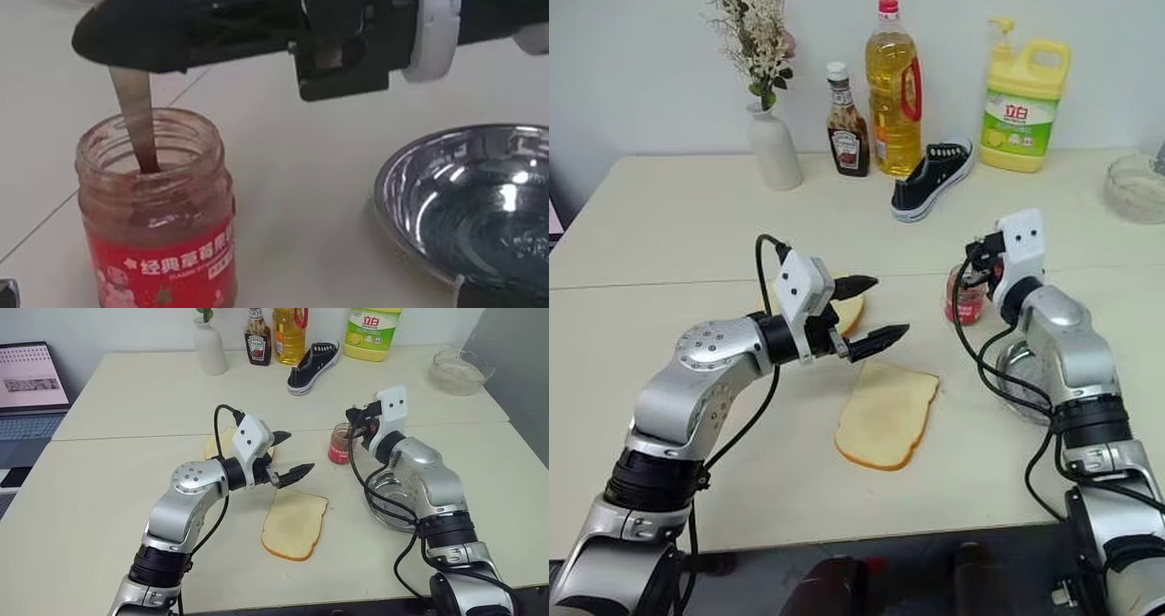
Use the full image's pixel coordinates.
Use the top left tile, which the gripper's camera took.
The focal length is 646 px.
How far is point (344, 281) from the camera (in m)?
0.29
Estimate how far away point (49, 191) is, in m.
0.36
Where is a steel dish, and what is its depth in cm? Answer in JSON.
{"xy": [545, 214], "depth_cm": 29.4}
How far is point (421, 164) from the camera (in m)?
0.31
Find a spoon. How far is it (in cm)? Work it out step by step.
Pixel: (136, 119)
Endpoints: (129, 70), (141, 172)
Span in pixels = √((141 - 129)² + (172 - 70)²) = 103 px
Actual span ≈ 3.6 cm
Depth = focal length · actual span / span in pixels = 646 · 3.6 / 103 = 22.6 cm
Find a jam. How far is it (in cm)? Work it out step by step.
Pixel: (155, 224)
Endpoints: (87, 239), (232, 216)
Span in pixels = √((232 - 87)² + (239 - 216)²) = 147 px
Actual span ≈ 5.3 cm
Depth = focal length · actual span / span in pixels = 646 · 5.3 / 147 = 23.3 cm
